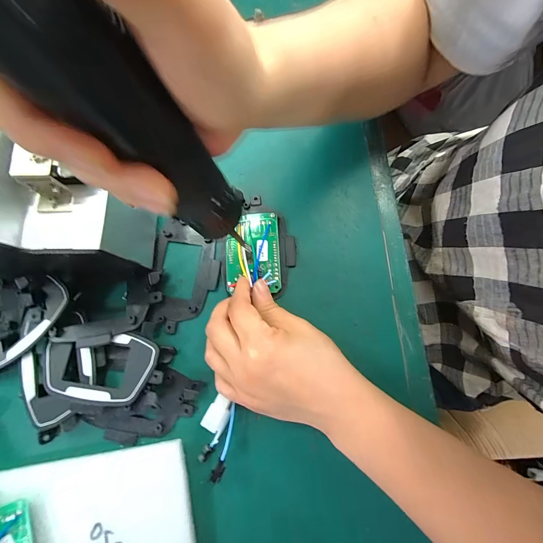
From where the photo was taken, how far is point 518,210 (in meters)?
0.200

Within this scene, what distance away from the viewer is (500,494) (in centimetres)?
16.5

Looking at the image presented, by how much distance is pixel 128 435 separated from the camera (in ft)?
0.786

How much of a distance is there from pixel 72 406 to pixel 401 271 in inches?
12.28

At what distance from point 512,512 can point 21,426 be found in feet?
1.253

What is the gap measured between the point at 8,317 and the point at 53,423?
109mm

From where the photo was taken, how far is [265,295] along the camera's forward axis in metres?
0.231

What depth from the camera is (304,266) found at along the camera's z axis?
0.260 meters

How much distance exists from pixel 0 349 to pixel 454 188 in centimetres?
45.2

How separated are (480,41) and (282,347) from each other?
0.817 ft

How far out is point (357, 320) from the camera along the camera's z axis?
251mm

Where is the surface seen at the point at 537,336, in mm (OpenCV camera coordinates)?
(197, 48, 203)

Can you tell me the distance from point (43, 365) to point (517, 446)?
0.683 metres

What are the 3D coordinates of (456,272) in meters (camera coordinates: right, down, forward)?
(0.182, 0.001, 0.270)

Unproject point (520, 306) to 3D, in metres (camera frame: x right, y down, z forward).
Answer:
(0.196, 0.028, 0.216)

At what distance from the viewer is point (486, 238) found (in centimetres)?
23.2

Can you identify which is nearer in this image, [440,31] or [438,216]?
[440,31]

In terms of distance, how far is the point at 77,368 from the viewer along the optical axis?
244 millimetres

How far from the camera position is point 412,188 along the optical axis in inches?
14.27

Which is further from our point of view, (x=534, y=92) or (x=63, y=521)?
(x=63, y=521)

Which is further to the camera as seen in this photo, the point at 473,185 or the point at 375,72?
the point at 473,185
